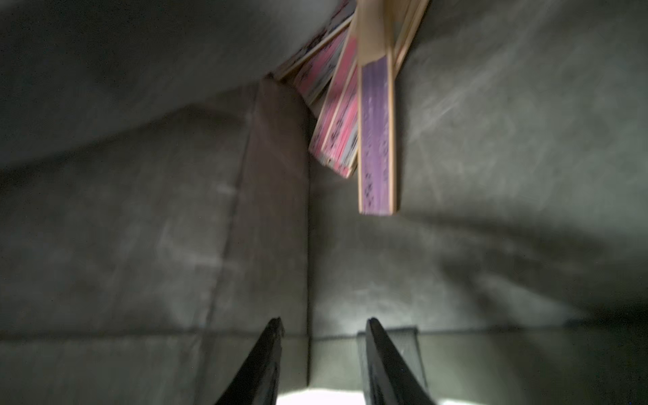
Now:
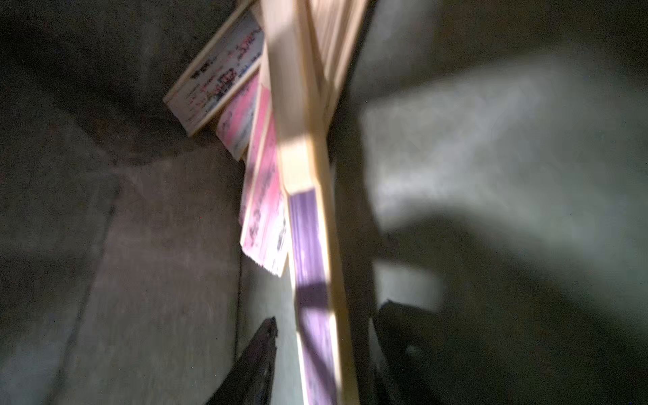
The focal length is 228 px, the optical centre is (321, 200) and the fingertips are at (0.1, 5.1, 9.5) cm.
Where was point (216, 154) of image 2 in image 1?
[295, 97]
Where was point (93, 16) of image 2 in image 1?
out of view
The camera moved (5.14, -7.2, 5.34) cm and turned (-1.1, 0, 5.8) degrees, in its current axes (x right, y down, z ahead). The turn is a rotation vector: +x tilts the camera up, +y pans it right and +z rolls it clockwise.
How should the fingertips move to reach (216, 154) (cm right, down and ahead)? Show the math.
Match in image 1: (295, 97)
Lens distortion: small
Without the rotation = (295, 97) rotated by (1.1, 0, -5.8) degrees = (284, 95)
Shift in x = 284 - 216 = 68 px
Pixels from centre = 284 - 321 = -37 px
Depth = (focal length × move right - pixels from centre × move ahead) / shift = (228 × 5.14 - (-37) × 5.34) / 68 = (1171.92 - (-197.58)) / 68 = 1369.5 / 68 = 20.1 cm
Right of the camera ≈ -9.3 cm
Down from the camera ≈ -3.8 cm
Offset = (right, down, depth) - fingertips = (-9.3, -3.8, 20.1) - (0.1, 5.1, 9.5) = (-9.4, -8.9, 10.6) cm
Between the fingers? no
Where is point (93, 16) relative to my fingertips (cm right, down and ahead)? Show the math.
Match in image 1: out of view, so can't triangulate
Depth ≈ 14.4 cm
Right of the camera ≈ -14.5 cm
Down from the camera ≈ -10.9 cm
Offset = (right, down, depth) - fingertips = (-14.5, -10.9, 14.4) - (0.1, 5.1, 9.5) = (-14.6, -16.0, 4.9) cm
Between the fingers? no
